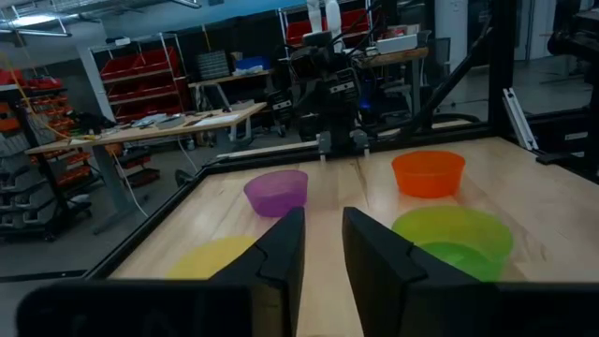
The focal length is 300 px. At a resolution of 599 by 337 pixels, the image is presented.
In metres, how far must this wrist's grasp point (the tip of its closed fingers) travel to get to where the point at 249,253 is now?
0.045

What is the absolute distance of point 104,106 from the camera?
4865 mm

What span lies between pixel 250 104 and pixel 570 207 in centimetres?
251.1

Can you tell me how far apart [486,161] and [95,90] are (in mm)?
5797

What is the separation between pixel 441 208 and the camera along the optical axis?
396mm

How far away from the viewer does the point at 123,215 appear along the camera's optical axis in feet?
9.569

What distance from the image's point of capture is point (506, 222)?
407 millimetres

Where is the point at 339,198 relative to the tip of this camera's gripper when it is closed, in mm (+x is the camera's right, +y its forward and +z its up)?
(59, 445, -31)

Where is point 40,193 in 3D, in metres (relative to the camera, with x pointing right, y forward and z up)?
(-2.379, 2.731, -0.198)

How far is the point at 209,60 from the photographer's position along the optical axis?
14.449 ft

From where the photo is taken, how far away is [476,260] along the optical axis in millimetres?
348

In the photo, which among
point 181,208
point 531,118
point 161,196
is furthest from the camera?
point 161,196

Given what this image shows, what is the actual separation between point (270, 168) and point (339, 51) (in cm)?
33.0

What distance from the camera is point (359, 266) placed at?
87 millimetres

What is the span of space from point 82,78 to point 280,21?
3.257 metres

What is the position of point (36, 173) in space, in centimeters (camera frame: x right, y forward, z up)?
(-241.3, 272.2, -1.9)

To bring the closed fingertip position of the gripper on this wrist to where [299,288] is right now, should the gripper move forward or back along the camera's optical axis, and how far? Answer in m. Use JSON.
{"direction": "back", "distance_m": 0.028}

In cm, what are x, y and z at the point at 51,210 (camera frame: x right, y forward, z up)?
(-235.7, 282.8, -36.4)

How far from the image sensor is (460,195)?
1.632 ft

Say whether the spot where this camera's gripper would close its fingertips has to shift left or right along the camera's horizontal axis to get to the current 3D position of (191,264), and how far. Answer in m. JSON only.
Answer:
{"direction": "left", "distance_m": 0.147}

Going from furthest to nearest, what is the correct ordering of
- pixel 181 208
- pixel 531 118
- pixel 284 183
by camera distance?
pixel 531 118, pixel 181 208, pixel 284 183

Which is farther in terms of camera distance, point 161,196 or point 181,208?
point 161,196

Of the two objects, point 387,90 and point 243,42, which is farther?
point 243,42

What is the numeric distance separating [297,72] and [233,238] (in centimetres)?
33.8

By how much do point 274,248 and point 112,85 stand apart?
226.35 inches

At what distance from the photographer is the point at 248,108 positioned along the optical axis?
8.280 ft

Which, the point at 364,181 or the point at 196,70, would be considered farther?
the point at 196,70
